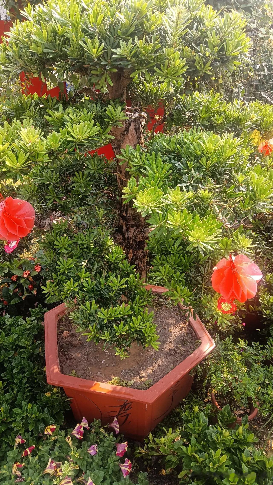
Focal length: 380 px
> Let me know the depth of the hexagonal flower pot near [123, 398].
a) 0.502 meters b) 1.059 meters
b) 1.059 meters
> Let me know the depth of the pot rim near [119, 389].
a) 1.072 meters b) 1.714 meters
a) 1.072 meters
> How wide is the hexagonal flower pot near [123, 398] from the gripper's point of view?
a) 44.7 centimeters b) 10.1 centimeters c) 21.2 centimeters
a) 44.7 centimeters
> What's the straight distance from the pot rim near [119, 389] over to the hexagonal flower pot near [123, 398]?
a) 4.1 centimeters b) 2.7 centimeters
b) 2.7 centimeters
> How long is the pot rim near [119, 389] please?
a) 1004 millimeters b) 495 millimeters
b) 495 millimeters
